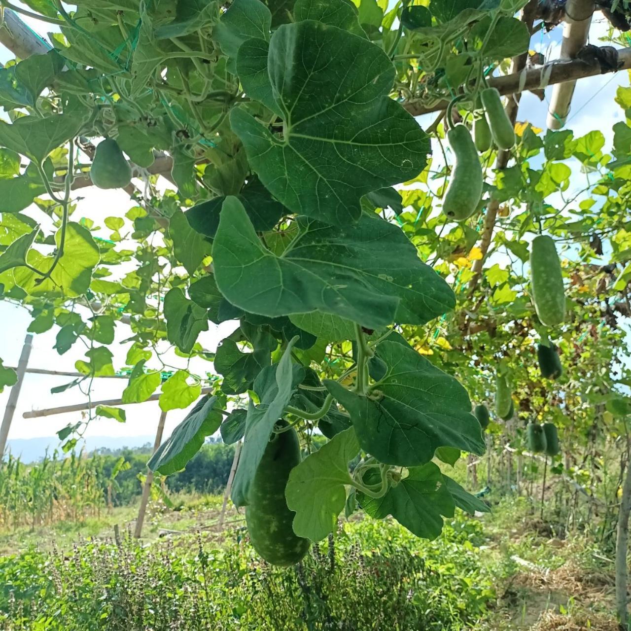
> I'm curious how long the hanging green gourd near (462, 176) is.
0.22m
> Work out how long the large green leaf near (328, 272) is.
0.29m
